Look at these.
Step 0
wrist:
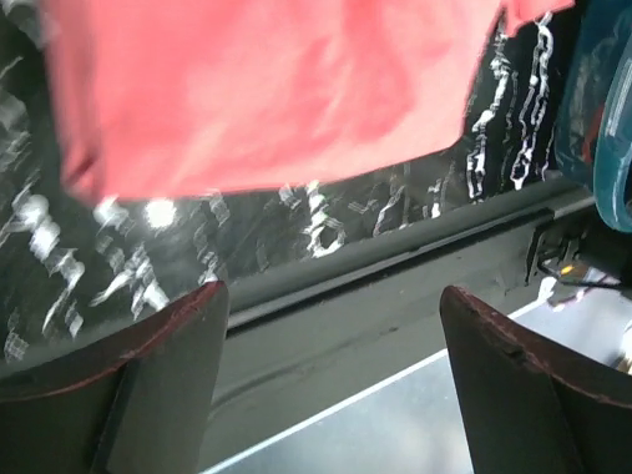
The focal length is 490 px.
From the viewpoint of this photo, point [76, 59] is 21.6 centimeters away.
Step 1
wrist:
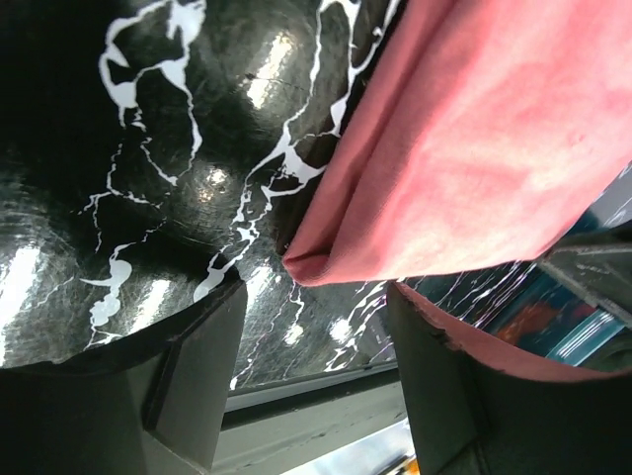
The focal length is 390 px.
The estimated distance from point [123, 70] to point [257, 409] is 21.9 centimeters.
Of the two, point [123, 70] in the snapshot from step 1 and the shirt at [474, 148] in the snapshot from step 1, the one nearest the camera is point [123, 70] in the snapshot from step 1.
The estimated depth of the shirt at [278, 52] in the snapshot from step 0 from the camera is 25.7 centimeters.
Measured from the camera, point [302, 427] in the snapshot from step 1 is 31.2 centimeters away.
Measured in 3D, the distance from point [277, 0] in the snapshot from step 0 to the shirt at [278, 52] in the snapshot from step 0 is 2.6 centimeters.
